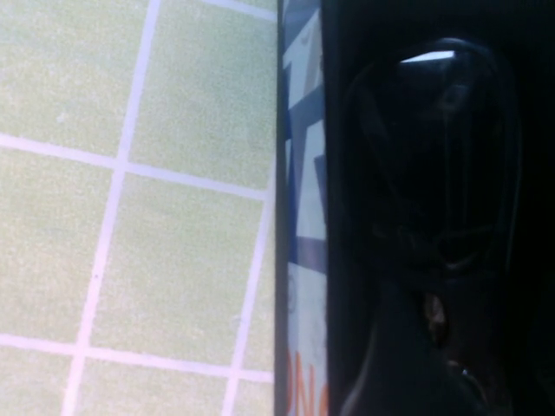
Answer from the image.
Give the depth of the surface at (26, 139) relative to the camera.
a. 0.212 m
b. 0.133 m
b
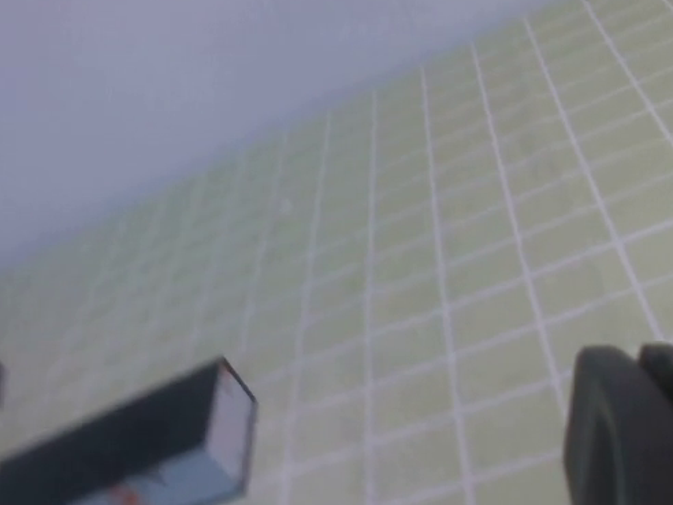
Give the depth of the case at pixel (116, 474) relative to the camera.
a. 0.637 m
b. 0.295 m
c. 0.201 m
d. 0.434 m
d
